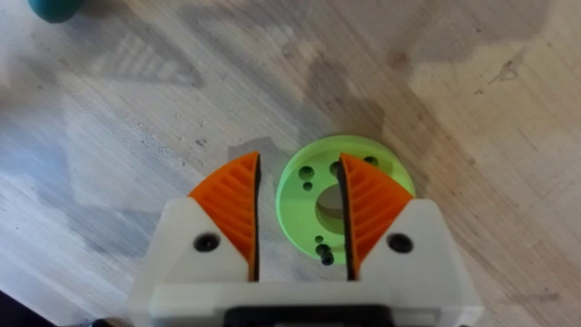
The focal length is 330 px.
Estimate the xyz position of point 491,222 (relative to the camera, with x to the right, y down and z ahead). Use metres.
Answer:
(0.135, 0.044, 0.228)

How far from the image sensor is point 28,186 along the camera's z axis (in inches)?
9.67

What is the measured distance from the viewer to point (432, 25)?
18.4 cm

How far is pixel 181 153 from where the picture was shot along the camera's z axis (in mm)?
225

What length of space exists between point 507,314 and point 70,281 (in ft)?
1.162

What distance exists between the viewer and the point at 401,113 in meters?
0.204

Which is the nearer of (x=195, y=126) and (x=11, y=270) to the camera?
(x=195, y=126)

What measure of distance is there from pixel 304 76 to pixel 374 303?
137mm

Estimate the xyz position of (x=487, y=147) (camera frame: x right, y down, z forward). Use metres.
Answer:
(0.121, -0.007, 0.208)

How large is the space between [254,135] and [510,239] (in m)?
0.191

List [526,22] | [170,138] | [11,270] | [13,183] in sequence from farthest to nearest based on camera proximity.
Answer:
[11,270], [13,183], [170,138], [526,22]

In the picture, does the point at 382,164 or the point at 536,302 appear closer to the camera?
the point at 382,164

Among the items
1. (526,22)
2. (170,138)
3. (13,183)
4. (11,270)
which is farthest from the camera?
(11,270)

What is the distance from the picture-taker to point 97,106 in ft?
0.713

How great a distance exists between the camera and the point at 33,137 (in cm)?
23.0

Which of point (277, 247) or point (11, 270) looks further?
point (11, 270)

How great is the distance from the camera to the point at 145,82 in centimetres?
20.9

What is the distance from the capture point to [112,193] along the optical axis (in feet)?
0.793

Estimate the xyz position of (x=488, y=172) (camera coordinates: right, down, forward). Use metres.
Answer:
(0.125, 0.009, 0.214)

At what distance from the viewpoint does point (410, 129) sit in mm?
207

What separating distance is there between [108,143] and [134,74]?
54mm

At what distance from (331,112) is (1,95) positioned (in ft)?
0.716

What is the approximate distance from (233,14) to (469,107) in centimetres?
15.0
